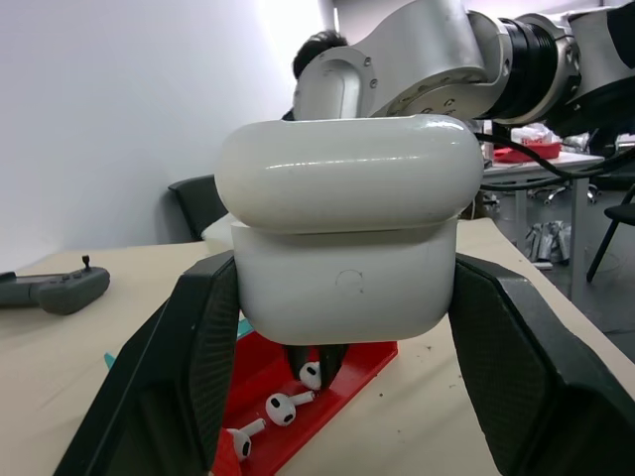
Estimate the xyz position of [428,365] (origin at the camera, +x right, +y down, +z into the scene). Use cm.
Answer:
(8.9, 10.0, 31.4)

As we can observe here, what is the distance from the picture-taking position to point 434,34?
0.192m

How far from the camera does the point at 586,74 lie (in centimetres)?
23.3

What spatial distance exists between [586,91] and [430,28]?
0.115 metres

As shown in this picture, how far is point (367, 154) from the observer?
7.3 cm

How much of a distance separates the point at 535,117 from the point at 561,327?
234mm

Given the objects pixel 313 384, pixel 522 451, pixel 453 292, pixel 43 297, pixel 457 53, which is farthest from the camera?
pixel 43 297

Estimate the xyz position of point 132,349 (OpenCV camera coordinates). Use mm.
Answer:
(-30, 18, 64)

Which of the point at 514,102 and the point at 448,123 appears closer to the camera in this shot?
the point at 448,123

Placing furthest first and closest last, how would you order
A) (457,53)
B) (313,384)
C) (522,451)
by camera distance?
(313,384) → (457,53) → (522,451)

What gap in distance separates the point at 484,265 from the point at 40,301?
585 millimetres

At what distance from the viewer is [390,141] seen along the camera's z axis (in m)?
0.074

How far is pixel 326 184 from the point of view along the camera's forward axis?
0.073 m

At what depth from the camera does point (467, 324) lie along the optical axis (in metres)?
0.084

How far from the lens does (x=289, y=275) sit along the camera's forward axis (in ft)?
0.272

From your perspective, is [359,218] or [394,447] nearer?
[359,218]

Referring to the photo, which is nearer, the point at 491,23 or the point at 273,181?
the point at 273,181

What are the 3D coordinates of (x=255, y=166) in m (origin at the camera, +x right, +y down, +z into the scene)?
(-0.011, -0.014, 0.073)

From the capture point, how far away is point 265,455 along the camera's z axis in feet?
0.752

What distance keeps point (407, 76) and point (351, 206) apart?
0.149 m

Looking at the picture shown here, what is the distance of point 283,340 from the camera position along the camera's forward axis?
89 mm

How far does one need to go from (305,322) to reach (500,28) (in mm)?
218

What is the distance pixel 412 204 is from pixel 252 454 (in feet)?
0.700
